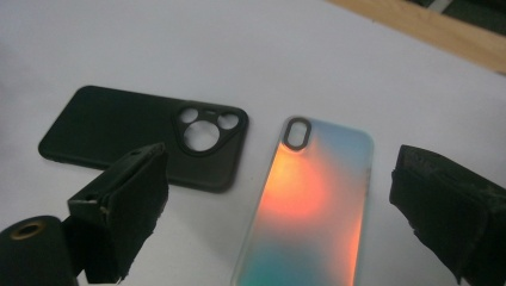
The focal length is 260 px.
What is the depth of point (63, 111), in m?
0.229
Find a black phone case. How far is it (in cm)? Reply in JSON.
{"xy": [111, 122], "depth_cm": 22.2}
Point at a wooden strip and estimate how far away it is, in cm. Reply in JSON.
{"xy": [479, 44], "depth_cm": 30.1}
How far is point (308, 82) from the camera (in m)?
0.251
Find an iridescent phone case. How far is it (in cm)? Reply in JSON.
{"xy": [300, 252], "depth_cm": 17.6}
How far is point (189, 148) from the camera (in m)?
0.206
